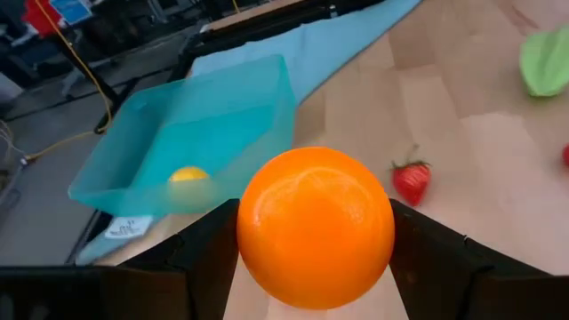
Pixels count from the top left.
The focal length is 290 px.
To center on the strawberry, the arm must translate right.
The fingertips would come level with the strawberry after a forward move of 12.0 cm.
